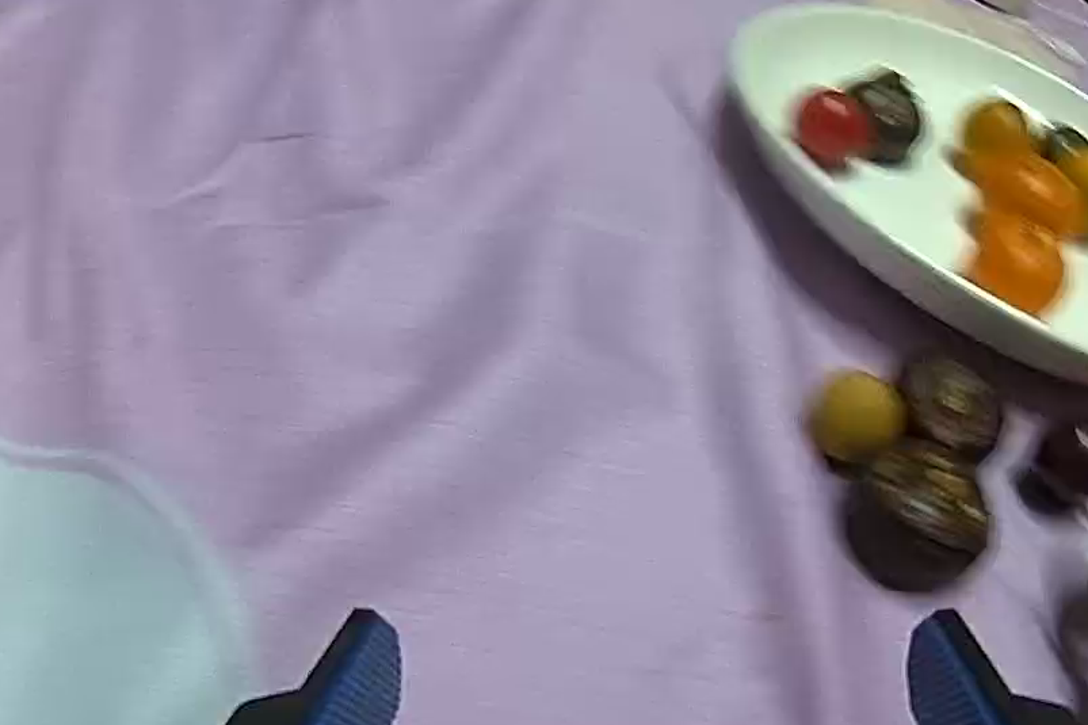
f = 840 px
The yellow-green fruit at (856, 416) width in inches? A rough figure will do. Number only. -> 1
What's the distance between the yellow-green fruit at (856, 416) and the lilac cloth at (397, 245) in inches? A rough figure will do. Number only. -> 6
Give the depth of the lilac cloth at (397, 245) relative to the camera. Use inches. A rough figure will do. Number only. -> 9
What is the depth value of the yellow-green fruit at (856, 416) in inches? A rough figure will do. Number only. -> 8
